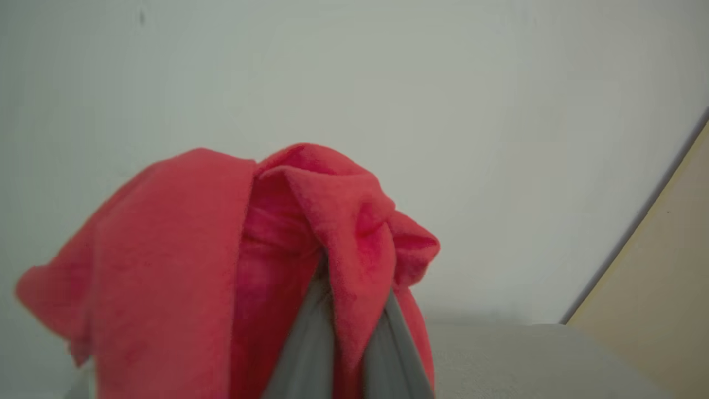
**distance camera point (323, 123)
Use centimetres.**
33.2 cm

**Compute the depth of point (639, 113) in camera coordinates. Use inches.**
21.9 in

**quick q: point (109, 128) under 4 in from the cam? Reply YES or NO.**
NO

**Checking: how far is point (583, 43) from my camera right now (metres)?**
0.415 m

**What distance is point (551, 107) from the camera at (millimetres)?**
455 mm

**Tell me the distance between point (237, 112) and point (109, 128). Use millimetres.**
122 mm

